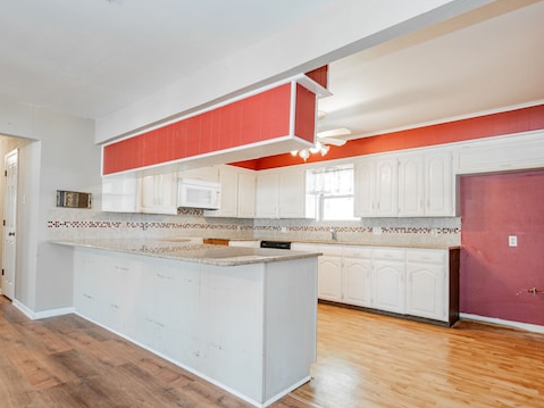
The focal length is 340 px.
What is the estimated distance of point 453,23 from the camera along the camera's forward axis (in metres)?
2.47

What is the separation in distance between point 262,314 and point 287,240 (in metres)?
3.91

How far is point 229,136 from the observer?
2741 mm

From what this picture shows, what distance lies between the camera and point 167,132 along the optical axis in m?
3.37

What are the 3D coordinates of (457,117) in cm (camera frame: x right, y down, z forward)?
(224, -105, 445)

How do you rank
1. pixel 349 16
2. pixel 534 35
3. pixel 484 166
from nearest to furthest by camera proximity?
pixel 349 16 < pixel 534 35 < pixel 484 166

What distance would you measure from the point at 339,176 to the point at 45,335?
14.7 feet

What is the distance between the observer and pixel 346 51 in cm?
212

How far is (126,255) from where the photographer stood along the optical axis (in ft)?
10.6

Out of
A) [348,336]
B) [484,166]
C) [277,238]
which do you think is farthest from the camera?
[277,238]

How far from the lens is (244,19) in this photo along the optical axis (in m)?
2.29

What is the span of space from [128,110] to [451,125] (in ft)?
12.8

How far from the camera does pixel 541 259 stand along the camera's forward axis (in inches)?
162

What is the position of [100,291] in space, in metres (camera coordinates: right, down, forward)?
(-1.90, 0.97, 3.59)

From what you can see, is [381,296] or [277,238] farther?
[277,238]

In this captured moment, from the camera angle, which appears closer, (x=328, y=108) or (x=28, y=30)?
(x=28, y=30)

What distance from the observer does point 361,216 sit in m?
5.08

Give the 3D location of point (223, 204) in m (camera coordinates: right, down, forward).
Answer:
(-0.87, 0.01, 5.92)

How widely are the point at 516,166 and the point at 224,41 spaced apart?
11.4ft

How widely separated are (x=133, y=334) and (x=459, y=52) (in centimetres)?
370

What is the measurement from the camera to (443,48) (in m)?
2.81

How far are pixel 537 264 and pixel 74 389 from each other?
4798 millimetres

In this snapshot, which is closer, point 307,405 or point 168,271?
point 307,405
